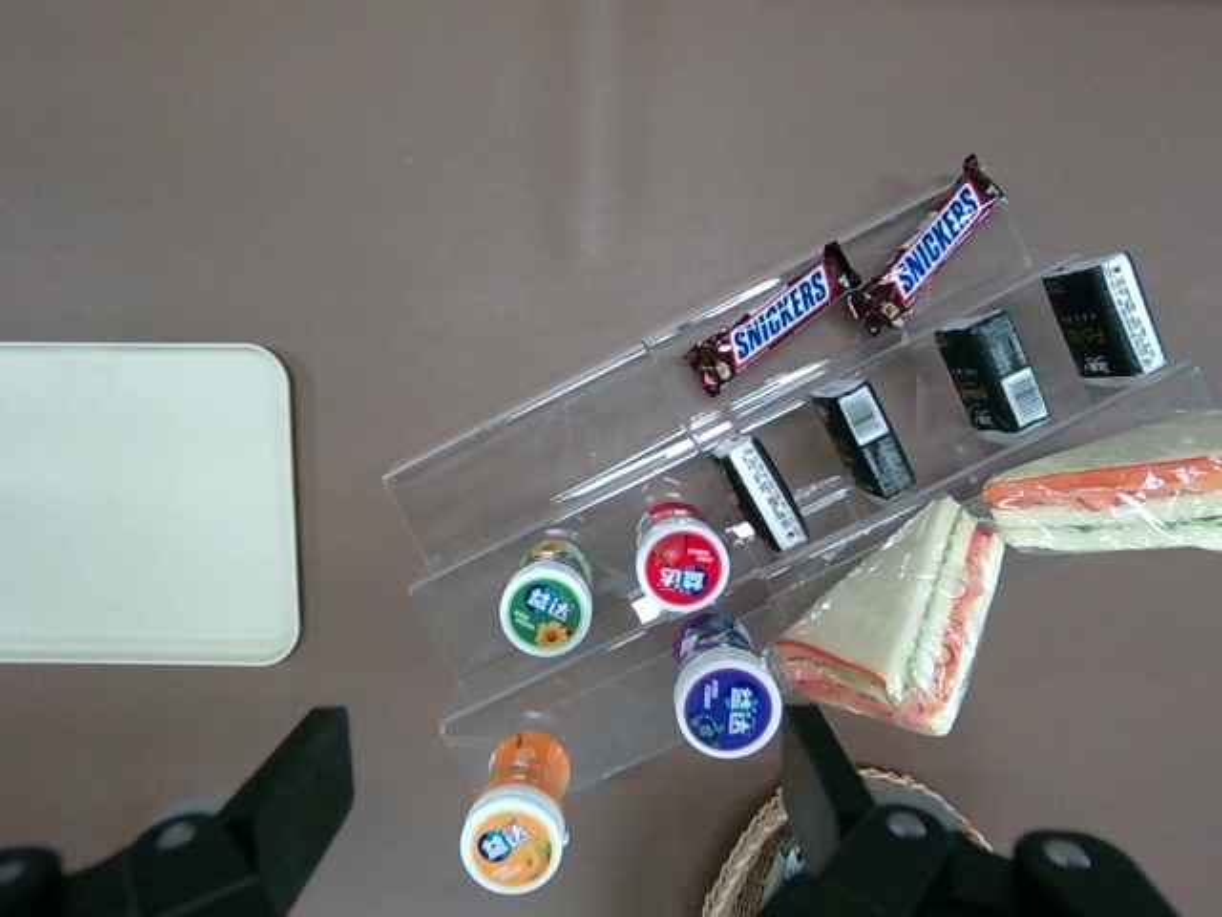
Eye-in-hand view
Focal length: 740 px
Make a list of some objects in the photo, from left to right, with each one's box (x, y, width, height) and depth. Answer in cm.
white cutting board: [0, 344, 300, 321]; 60.3 cm
clear plastic tray: [386, 204, 823, 585]; 59.5 cm
white bottle orange cap: [460, 783, 107, 111]; 38.2 cm
white bottle green label: [508, 573, 78, 80]; 43.6 cm
white bottle purple cap: [672, 613, 111, 145]; 37.4 cm
chocolate bar: [684, 243, 175, 154]; 54.2 cm
wicker basket: [703, 768, 288, 149]; 57.2 cm
chocolate bar: [710, 436, 100, 116]; 45.3 cm
wrapped sandwich: [771, 497, 233, 239]; 36.6 cm
small black box: [811, 380, 105, 119]; 44.8 cm
chocolate bar: [846, 155, 158, 181]; 53.4 cm
small black box: [936, 309, 112, 125]; 44.5 cm
wrapped sandwich: [981, 411, 241, 141]; 37.5 cm
small black box: [1043, 252, 124, 126]; 44.7 cm

